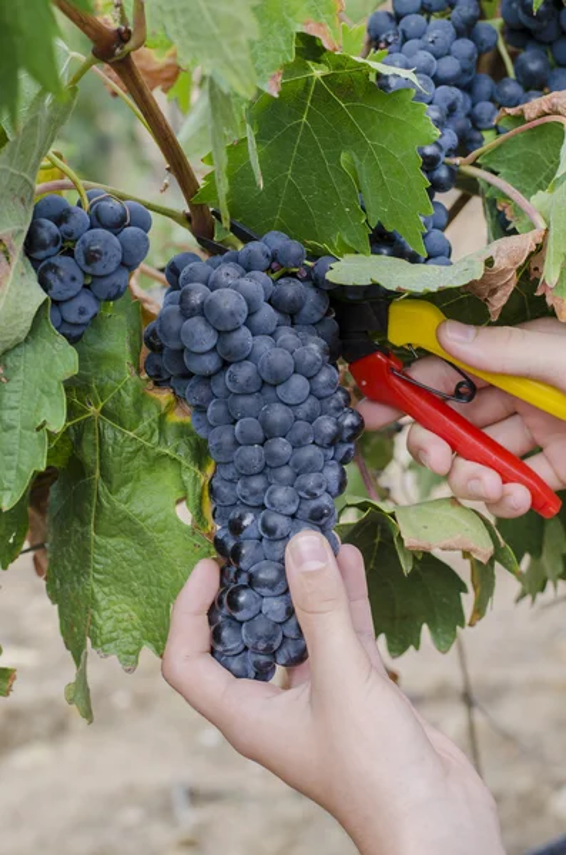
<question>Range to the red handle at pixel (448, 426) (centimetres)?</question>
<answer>64.5 cm</answer>
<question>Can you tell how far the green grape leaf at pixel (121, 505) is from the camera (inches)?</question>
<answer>24.0 in</answer>
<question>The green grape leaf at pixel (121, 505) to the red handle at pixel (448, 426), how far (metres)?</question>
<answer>0.147 m</answer>
